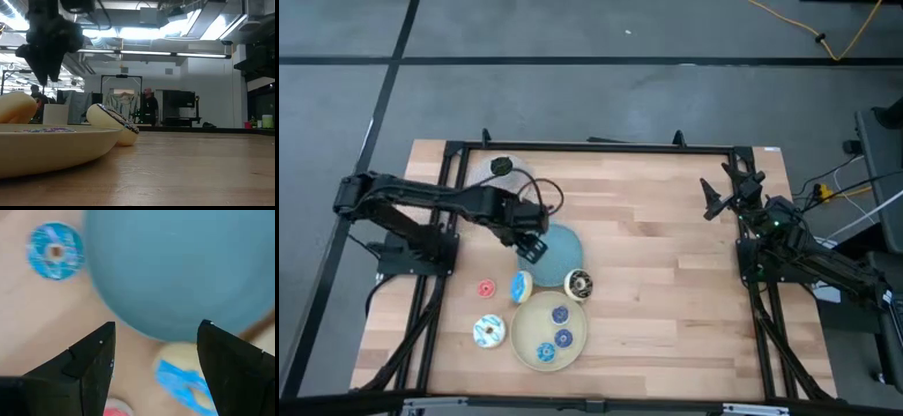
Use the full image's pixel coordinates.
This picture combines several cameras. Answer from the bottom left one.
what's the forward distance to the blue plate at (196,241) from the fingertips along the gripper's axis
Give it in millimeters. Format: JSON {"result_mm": 109}
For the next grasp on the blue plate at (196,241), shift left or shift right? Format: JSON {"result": "right"}
